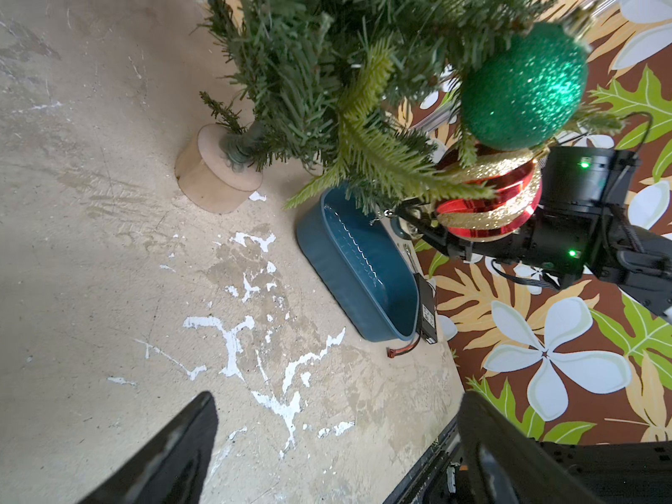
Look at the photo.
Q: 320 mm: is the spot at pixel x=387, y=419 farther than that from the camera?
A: Yes
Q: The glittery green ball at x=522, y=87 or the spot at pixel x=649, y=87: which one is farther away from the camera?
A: spot at pixel x=649, y=87
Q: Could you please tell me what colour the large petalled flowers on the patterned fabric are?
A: White
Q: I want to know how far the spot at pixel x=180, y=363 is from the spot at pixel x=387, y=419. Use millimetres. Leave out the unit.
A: 308
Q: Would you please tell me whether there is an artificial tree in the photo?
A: Yes, there is.
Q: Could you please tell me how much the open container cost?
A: I can't tell from the photo.
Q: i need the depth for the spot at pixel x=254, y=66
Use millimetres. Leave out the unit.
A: 152
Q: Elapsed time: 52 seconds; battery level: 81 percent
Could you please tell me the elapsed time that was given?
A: The elapsed time given was 52 seconds.
